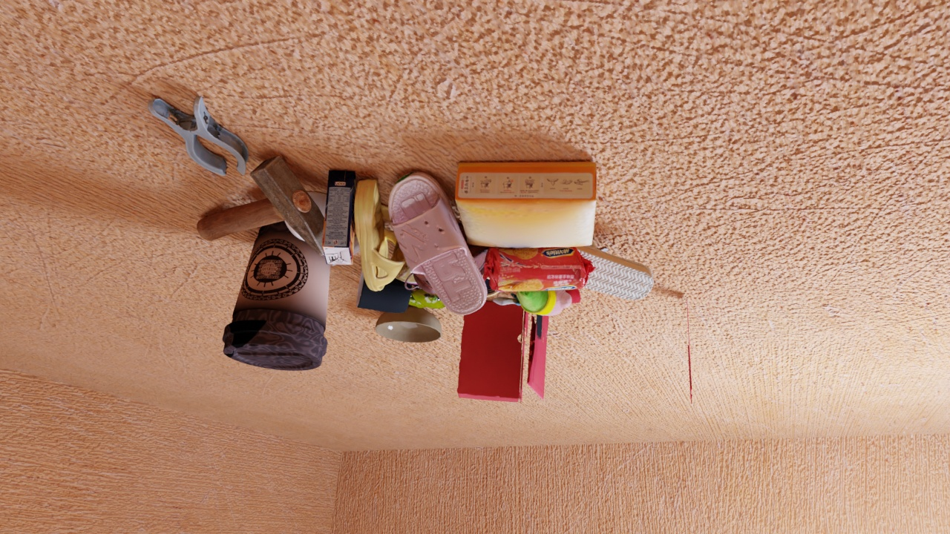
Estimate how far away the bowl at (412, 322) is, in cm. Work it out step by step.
Edge pixels: (375, 326), (441, 326)
Real size ≈ 15.0 cm
Apparent size = 441 - 375 = 66 px
Focal length ≈ 680 px
Depth = focal length · real size / apparent size = 680 · 15.0 / 66 = 154.5 cm
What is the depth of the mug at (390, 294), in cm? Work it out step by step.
Edge pixels: (358, 291), (410, 297)
Real size ≈ 10.2 cm
Apparent size = √((410 - 358)² + (297 - 291)²) = 52 px
Depth = focal length · real size / apparent size = 680 · 10.2 / 52 = 133.4 cm
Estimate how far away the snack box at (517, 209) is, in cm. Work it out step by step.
Edge pixels: (455, 203), (595, 203)
Real size ≈ 20.5 cm
Apparent size = 595 - 455 = 140 px
Depth = focal length · real size / apparent size = 680 · 20.5 / 140 = 99.6 cm
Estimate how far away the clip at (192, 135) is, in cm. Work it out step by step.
Edge pixels: (155, 98), (224, 175)
Real size ≈ 14.1 cm
Apparent size = √((224 - 155)² + (175 - 98)²) = 103 px
Depth = focal length · real size / apparent size = 680 · 14.1 / 103 = 93.1 cm
